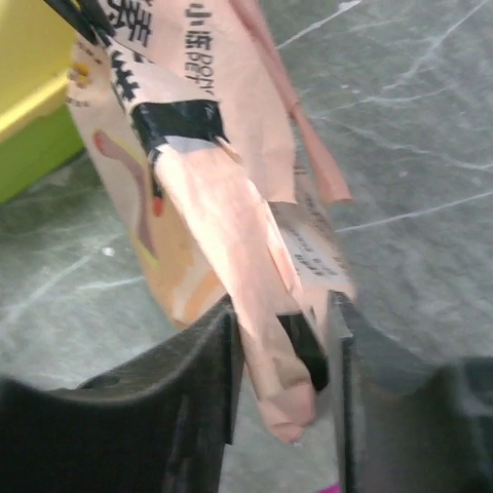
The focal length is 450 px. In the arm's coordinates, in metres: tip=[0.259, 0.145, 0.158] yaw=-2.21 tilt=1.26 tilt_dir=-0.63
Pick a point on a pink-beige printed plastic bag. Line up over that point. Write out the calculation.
Pink-beige printed plastic bag: at (183, 102)
Where the gripper would land: (287, 300)
Gap right in the image ~ -0.039 m
Gap up in the image ~ 0.072 m
Image right, in the arm's axes = (cos(yaw), sin(yaw)) = (cos(-2.21), sin(-2.21)) = (-0.597, -0.803)
Image up, in the arm's axes = (-sin(yaw), cos(yaw)) = (0.803, -0.597)
Move = gap right * image right + gap up * image up = -0.039 * (-0.597, -0.803) + 0.072 * (0.803, -0.597) = (0.081, -0.012) m
Target = tip + move = (0.259, 0.145) + (0.081, -0.012) = (0.340, 0.133) m
Distance to move = sqrt(0.081**2 + (-0.012)**2) = 0.082 m
Already lined up (within 0.02 m)? 0.082 >= 0.02, so no
